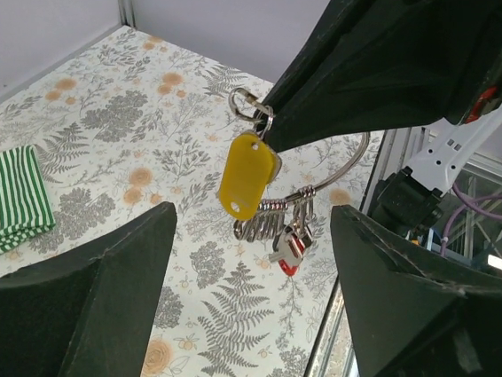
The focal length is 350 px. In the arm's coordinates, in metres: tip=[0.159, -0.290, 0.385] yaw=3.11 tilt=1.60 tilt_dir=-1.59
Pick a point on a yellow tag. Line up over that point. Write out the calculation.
Yellow tag: at (251, 161)
Spot straight below the gripper: below the picture
Error right in the picture ≈ -0.003 m
Error up in the picture ≈ 0.017 m
Picture right, in the arm's axes = (cos(yaw), sin(yaw)) = (cos(3.11), sin(3.11)) = (-1.000, 0.032)
Picture up, in the arm's axes = (-sin(yaw), cos(yaw)) = (-0.032, -1.000)
Move = error right × picture right + error up × picture up = -0.003 × (-1.000, 0.032) + 0.017 × (-0.032, -1.000) = (0.002, -0.017) m
Target = tip + move = (0.159, -0.290) + (0.002, -0.017) = (0.161, -0.307) m
Length of the move = √(0.002² + (-0.017)²) = 0.017 m
Lined up to begin with (within 0.02 m)? 0.017 < 0.02, so yes
